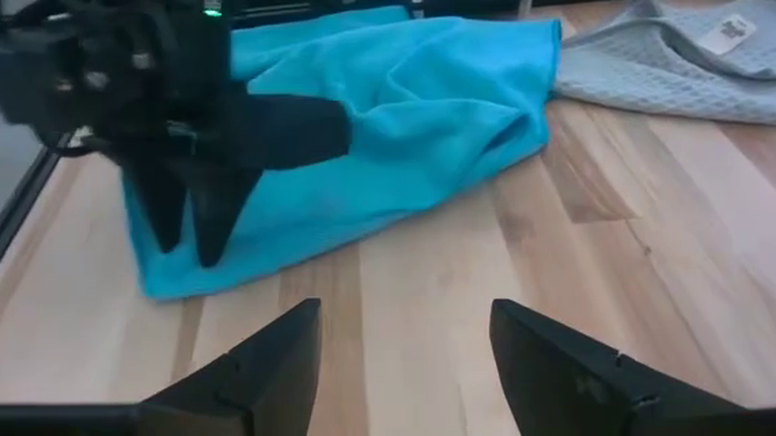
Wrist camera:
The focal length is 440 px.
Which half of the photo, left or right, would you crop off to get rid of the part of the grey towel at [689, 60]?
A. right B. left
A

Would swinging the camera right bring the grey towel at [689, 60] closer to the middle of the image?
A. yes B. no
A

